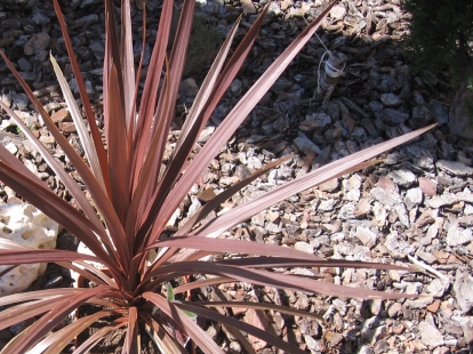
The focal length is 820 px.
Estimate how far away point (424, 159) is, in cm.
199.4
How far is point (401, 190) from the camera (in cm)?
195.0
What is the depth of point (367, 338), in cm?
174.5
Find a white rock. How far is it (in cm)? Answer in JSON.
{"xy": [14, 231], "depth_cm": 177.9}
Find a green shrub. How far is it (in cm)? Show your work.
Position in the image: (200, 46)
Edges: (199, 79), (200, 16)
Size in the image = sqrt((200 - 199)^2 + (79 - 16)^2) = 63 px
True size ≈ 16.7 cm
Depth = focal length * true size / size in the image = 820 * 16.7 / 63 = 217.4 cm
